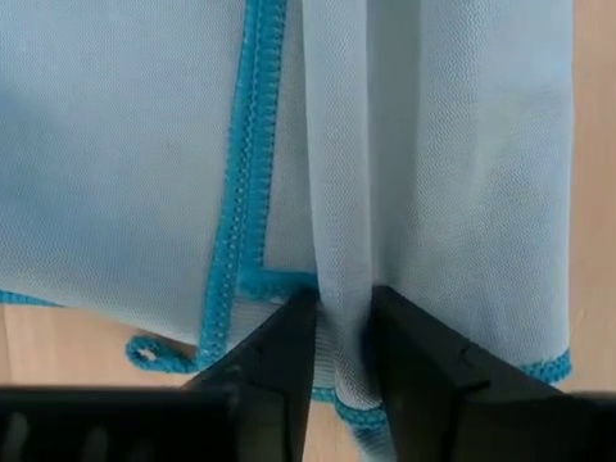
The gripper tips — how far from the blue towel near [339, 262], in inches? Distance is 0.7 in.
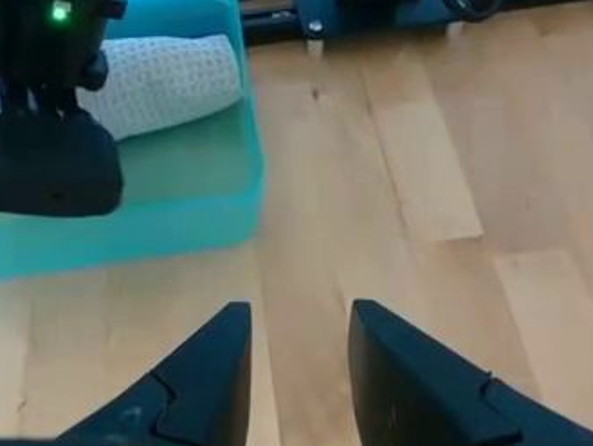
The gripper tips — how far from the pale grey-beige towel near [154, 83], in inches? Distance is 11.4 in.
